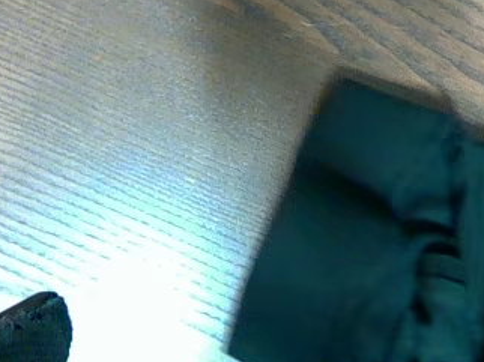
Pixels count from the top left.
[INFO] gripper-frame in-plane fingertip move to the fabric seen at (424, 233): 7.3 cm right and 9.9 cm down
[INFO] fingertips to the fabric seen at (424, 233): 20.4 cm
